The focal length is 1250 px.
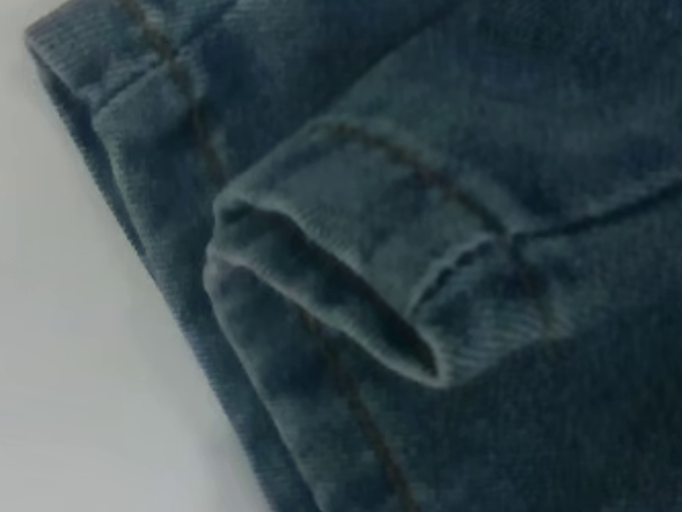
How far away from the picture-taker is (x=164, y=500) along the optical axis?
0.690ft

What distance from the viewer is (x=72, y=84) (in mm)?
205

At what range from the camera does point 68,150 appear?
21.4cm

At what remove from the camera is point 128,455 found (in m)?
0.212

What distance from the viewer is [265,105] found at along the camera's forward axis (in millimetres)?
200

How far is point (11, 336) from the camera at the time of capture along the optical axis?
21.7 cm

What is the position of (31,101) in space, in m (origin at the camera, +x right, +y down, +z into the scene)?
(-0.052, -0.026, 0.215)

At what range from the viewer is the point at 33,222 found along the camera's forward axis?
21.6cm

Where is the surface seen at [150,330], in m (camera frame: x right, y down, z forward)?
(-0.032, 0.013, 0.211)

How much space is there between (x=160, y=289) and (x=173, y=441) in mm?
26

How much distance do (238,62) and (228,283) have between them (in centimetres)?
3.5

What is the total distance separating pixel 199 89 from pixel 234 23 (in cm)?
1.2

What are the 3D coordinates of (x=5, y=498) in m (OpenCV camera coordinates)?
(-0.058, 0.042, 0.216)

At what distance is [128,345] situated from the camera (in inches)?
8.36

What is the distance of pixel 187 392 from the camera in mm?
210
